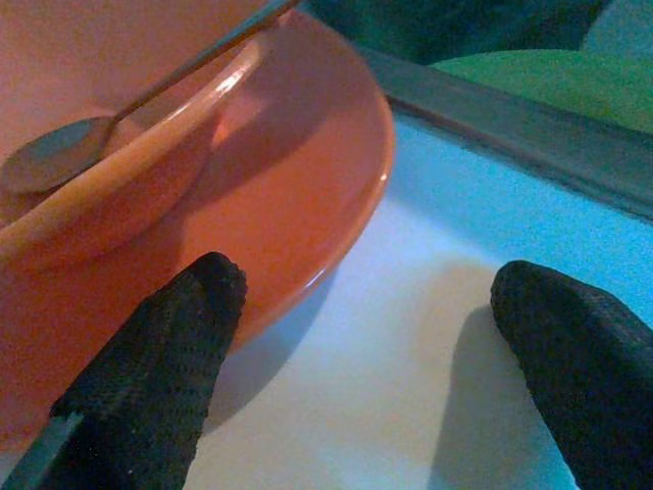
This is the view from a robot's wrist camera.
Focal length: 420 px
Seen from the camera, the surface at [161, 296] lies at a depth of 7.7 centimeters.
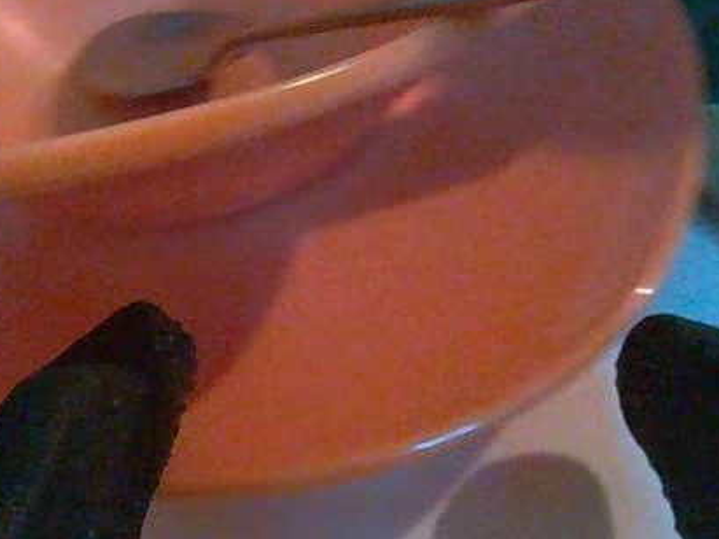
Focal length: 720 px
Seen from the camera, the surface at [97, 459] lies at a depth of 7.1 centimeters.
